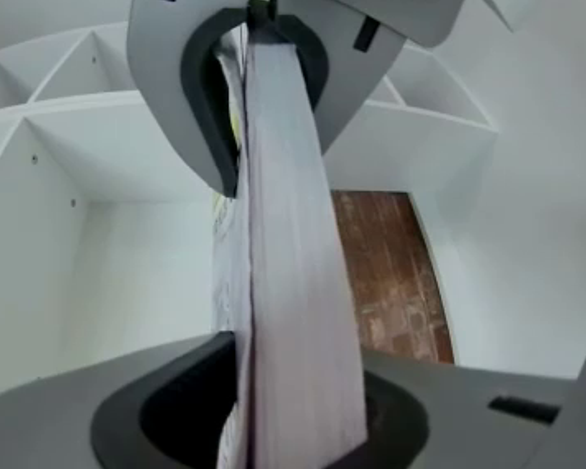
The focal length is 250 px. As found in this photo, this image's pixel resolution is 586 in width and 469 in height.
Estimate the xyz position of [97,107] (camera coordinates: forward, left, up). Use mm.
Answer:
(235, 246, 162)

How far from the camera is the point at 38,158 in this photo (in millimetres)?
244

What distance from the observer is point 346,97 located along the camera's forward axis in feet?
0.290

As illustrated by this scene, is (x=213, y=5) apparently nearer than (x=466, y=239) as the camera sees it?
Yes

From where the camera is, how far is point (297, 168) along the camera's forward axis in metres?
0.088

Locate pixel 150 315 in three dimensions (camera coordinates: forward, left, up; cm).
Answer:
(36.5, 23.3, -13.9)

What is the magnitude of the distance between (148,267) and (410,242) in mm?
612

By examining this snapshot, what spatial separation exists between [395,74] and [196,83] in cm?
65.5

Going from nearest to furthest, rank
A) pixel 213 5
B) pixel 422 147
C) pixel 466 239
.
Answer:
pixel 213 5 < pixel 422 147 < pixel 466 239

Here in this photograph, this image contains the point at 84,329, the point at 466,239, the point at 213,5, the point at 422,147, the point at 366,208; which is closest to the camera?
the point at 213,5

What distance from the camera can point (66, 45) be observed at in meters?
0.316

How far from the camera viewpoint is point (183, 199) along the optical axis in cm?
45.3

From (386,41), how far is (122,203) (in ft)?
1.695

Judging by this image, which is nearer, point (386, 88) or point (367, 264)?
point (386, 88)

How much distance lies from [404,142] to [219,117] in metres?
0.418

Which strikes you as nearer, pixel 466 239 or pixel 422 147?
pixel 422 147

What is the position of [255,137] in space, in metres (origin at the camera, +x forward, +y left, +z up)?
(0.087, 0.013, 0.036)

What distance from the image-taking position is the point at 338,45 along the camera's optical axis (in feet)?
0.235

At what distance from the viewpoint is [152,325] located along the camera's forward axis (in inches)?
14.15

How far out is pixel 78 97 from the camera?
9.08 inches

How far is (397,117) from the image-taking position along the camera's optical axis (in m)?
0.363

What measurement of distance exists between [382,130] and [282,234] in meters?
0.385

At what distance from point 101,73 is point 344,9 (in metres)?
0.607
